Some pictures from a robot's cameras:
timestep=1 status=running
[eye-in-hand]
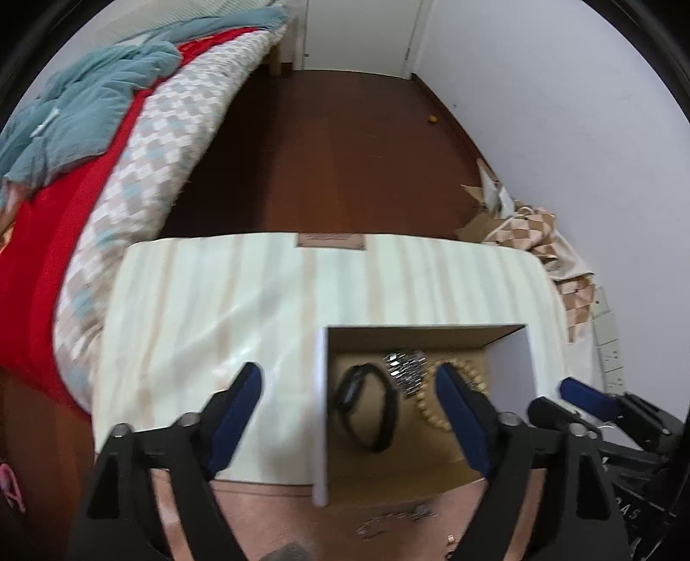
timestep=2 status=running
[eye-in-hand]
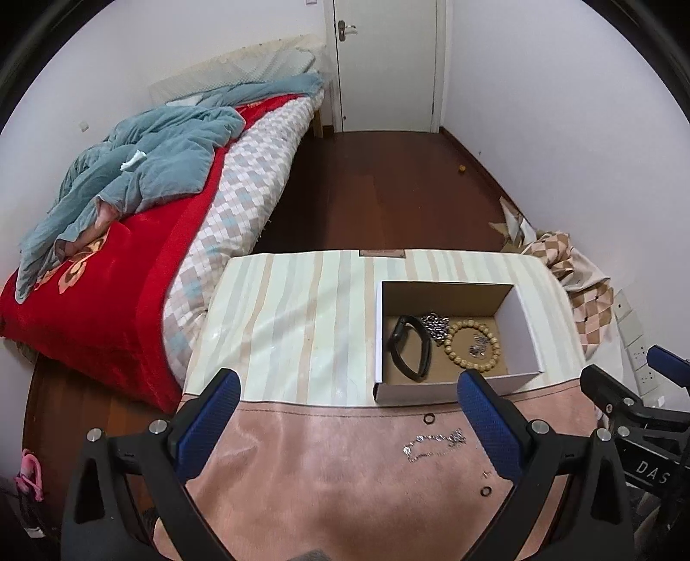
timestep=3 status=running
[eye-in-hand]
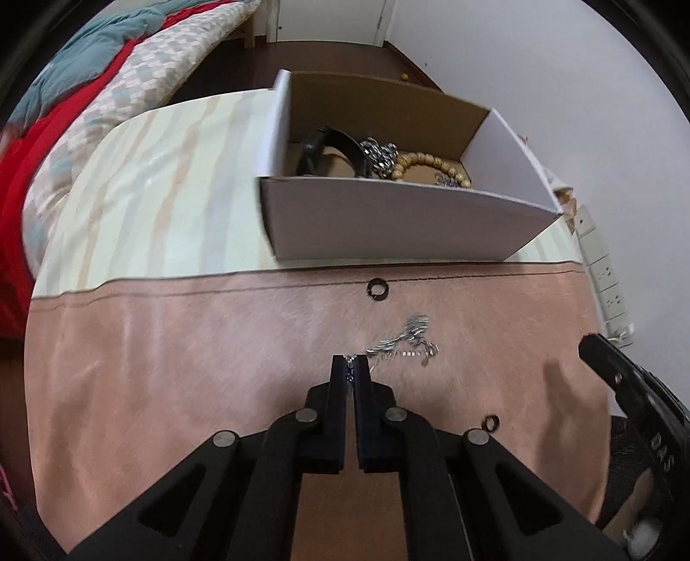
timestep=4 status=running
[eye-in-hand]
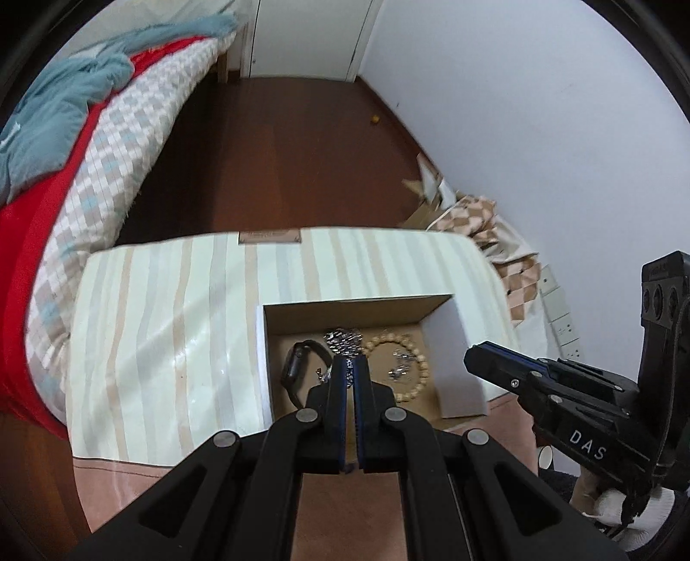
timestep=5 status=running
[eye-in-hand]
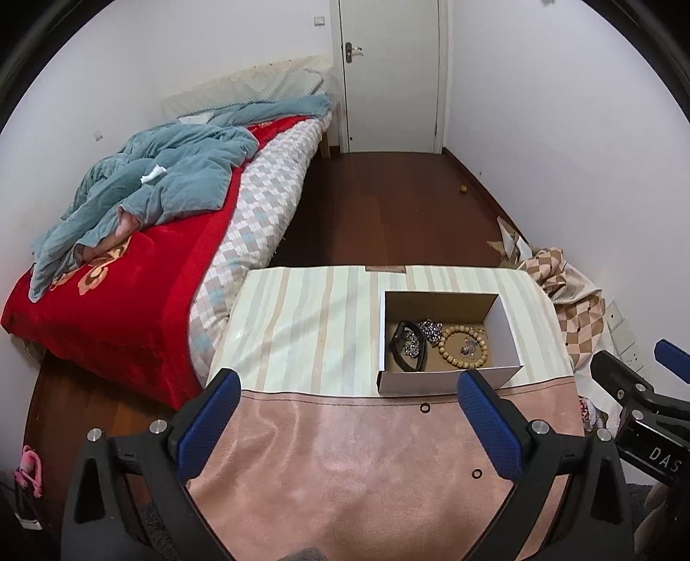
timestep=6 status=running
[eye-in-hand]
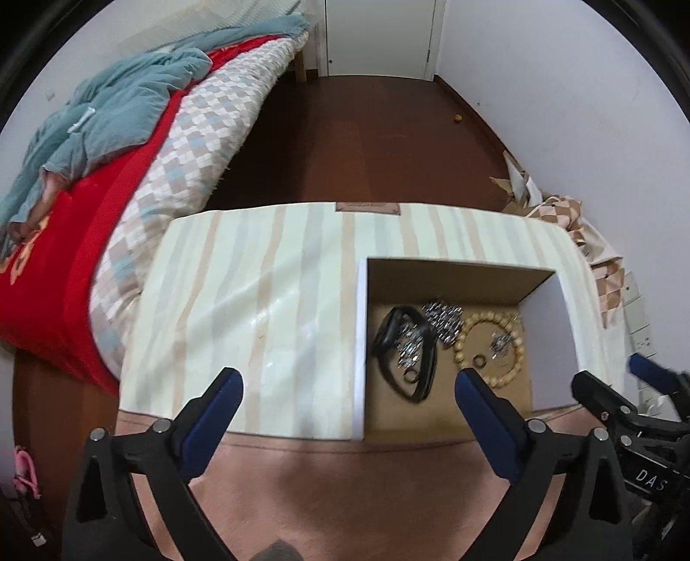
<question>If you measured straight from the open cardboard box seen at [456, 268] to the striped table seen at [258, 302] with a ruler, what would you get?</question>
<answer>173 millimetres.</answer>
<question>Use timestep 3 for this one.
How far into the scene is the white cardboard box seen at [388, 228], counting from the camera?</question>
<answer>131 millimetres.</answer>
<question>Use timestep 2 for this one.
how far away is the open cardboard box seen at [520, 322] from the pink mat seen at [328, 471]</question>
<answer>270 millimetres.</answer>
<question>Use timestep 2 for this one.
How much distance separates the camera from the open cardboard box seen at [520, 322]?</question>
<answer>261 millimetres.</answer>
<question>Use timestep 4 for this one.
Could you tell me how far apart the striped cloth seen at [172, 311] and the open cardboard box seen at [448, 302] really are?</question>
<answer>272 millimetres.</answer>
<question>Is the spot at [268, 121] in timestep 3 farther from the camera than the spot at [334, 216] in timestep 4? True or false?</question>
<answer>False.</answer>
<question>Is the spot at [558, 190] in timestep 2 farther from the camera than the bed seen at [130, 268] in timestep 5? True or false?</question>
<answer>True.</answer>
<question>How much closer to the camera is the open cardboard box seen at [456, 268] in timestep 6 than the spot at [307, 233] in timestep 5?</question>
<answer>1114 millimetres.</answer>
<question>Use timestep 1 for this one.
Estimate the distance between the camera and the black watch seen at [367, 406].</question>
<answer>212 millimetres.</answer>
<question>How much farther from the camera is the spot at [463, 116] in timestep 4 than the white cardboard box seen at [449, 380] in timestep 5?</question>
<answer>586 millimetres.</answer>
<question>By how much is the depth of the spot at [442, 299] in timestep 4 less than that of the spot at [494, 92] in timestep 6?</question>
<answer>693 millimetres.</answer>
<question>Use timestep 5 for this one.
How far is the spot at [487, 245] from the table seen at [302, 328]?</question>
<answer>1160 millimetres.</answer>
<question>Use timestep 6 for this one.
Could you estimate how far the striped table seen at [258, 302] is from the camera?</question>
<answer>234 millimetres.</answer>
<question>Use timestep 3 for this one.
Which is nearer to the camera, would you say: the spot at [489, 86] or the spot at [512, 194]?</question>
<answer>The spot at [512, 194].</answer>
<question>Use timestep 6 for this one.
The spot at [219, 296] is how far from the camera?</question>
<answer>236 millimetres.</answer>
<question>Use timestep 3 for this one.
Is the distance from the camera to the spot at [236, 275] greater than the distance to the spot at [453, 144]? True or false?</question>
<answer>False.</answer>
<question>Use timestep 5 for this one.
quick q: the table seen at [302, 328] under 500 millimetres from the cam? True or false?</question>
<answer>True.</answer>
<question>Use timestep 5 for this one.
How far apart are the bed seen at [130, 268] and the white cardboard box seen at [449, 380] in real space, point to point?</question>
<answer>634 millimetres.</answer>
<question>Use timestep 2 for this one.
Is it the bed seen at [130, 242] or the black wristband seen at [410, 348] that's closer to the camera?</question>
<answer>The black wristband.</answer>
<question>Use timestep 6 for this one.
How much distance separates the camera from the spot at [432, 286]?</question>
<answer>207 millimetres.</answer>
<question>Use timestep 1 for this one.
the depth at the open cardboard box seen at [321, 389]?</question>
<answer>150 millimetres.</answer>
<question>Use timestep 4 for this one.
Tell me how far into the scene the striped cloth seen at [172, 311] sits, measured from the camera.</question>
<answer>223 millimetres.</answer>
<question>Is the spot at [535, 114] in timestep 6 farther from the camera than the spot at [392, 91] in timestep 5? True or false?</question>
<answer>False.</answer>
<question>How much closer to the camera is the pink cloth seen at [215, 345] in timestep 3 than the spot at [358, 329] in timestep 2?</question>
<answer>203 millimetres.</answer>
